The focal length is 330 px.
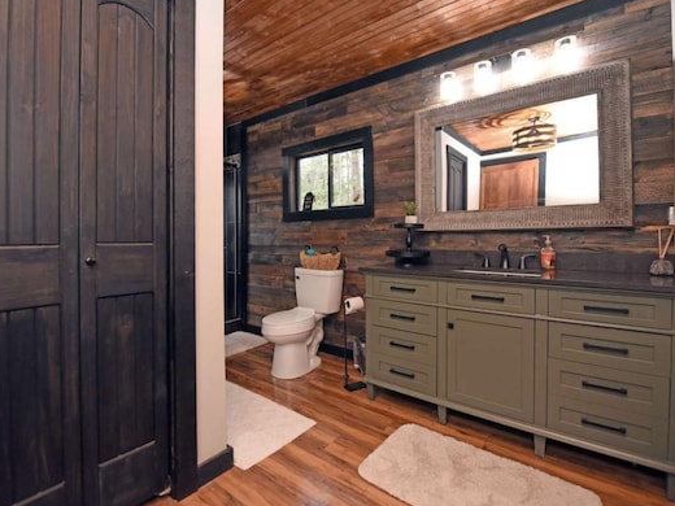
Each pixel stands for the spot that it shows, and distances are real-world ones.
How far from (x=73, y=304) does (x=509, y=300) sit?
6.51ft

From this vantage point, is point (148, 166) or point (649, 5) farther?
point (649, 5)

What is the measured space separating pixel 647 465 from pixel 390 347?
1.24m

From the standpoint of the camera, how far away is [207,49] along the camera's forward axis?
1.48 m

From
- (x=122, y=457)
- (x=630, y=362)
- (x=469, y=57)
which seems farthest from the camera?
(x=469, y=57)

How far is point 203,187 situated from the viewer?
1.49 metres

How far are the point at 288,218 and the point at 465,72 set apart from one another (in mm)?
2043

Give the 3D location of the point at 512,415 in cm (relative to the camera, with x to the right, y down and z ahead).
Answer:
(91, 85, 182)

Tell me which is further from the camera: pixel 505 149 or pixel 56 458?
pixel 505 149

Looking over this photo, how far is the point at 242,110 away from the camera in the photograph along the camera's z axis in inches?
140

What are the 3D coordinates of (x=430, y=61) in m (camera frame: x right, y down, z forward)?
(0.70, -1.47, 2.54)

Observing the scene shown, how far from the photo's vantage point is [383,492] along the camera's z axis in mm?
1518

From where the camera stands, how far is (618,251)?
1.97m

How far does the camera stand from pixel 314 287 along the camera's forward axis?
2958mm

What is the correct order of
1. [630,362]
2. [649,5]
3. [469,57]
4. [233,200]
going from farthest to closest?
[233,200], [469,57], [649,5], [630,362]

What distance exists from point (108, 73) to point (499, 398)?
2387mm

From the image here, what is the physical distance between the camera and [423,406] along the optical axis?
2.25 m

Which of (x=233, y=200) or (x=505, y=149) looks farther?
(x=233, y=200)

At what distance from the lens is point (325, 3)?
1.94 m

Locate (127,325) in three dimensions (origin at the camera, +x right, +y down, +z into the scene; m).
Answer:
(-0.87, 0.29, 1.31)

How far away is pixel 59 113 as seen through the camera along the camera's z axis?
1097 mm

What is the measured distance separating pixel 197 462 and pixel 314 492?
1.81 ft

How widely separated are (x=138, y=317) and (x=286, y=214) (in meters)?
2.31
